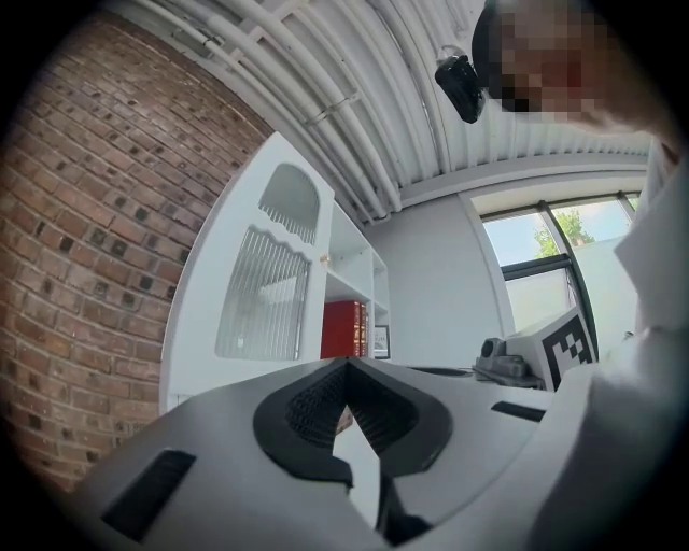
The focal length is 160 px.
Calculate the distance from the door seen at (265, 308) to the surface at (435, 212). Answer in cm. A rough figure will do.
Around 170 cm.
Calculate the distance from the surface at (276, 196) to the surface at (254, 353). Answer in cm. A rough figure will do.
Around 35 cm.
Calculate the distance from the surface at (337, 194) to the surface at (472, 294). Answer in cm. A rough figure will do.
Around 141 cm.
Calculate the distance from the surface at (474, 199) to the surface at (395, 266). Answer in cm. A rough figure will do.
Around 108 cm.
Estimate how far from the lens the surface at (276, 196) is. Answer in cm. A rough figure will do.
Around 36 cm.
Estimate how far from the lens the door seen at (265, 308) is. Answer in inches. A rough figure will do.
Around 12 in.
